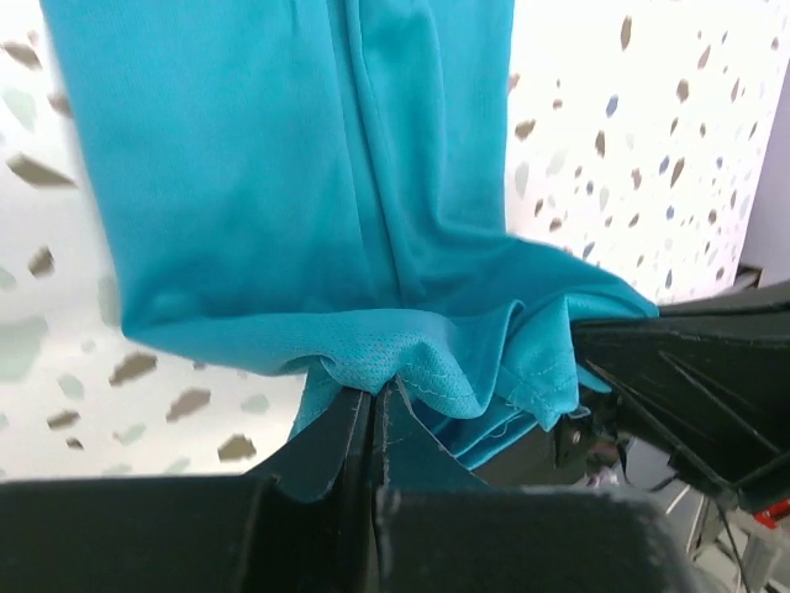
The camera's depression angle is 50 deg.
